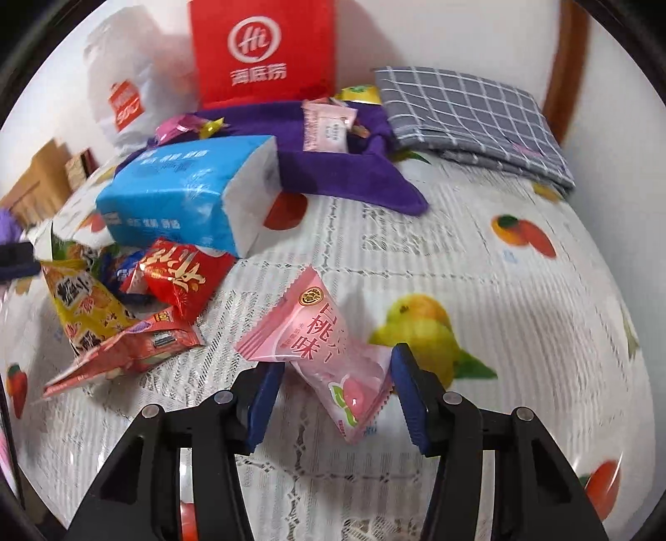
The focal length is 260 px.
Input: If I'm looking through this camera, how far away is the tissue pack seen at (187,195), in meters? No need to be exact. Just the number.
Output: 0.13
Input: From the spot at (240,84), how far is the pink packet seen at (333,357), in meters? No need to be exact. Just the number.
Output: 0.43
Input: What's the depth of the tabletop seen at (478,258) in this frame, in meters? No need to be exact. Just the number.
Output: 0.17
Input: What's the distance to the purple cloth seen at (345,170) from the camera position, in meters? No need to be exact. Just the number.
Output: 0.19
